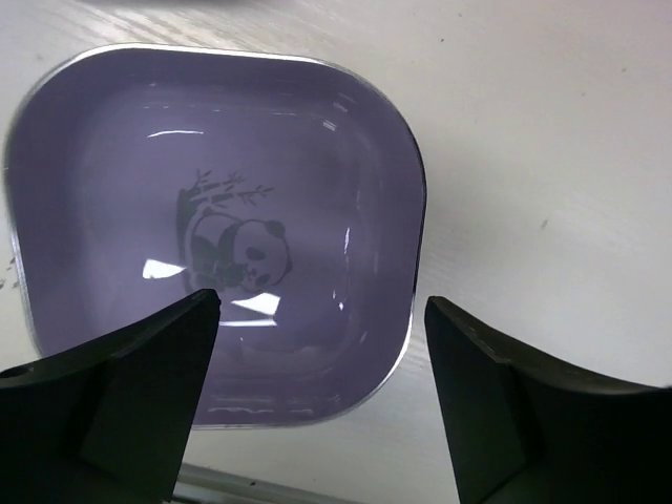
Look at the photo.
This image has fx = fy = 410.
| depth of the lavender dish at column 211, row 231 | 17.9 centimeters |
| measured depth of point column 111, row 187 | 16.9 centimeters |
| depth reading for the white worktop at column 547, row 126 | 18.1 centimeters |
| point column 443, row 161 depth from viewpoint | 18.1 centimeters |
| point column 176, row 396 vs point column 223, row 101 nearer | point column 176, row 396 |
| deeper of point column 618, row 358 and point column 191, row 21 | point column 618, row 358 |
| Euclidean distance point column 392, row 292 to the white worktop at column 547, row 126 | 10.1 centimeters |
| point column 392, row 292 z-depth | 17.1 centimeters |
